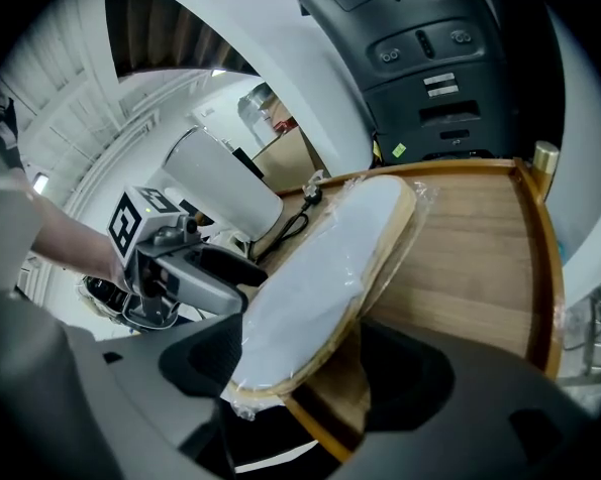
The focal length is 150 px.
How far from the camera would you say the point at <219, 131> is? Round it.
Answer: 98 inches
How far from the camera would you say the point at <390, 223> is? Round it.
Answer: 5 inches
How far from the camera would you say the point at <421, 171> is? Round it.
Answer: 6 inches
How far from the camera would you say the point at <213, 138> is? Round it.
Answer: 10 inches
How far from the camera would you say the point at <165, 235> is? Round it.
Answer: 5 inches
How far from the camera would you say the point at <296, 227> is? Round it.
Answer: 11 inches
